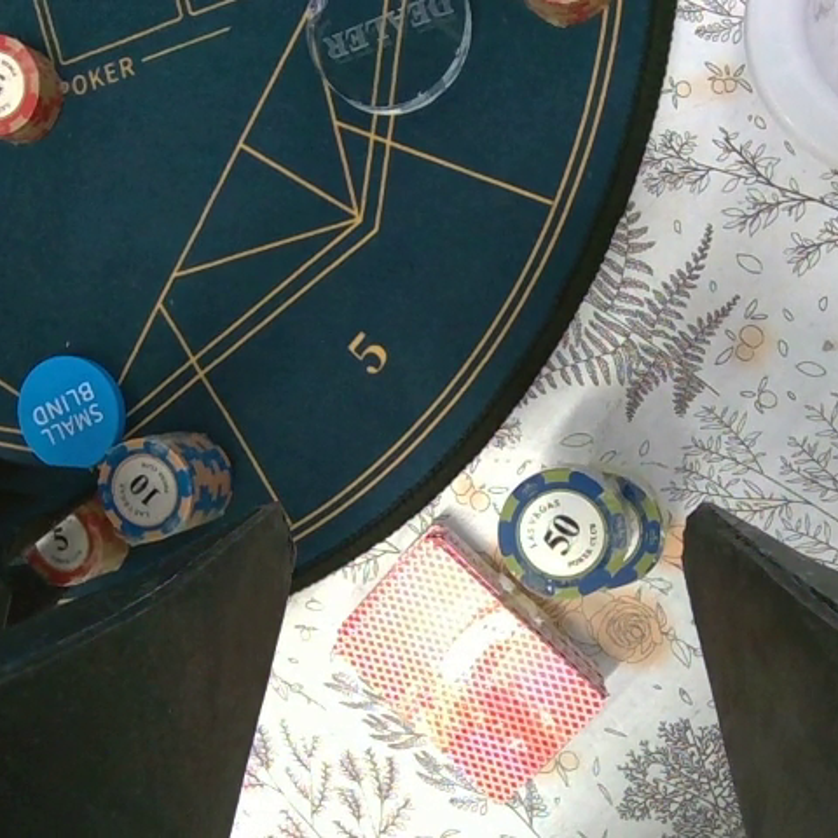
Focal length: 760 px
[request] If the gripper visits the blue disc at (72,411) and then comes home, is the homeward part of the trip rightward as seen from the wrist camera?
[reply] Yes.
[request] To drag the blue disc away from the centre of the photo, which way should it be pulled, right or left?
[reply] Left.
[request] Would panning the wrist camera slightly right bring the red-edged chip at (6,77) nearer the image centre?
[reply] No.
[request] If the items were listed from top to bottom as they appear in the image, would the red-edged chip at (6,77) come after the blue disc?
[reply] No.
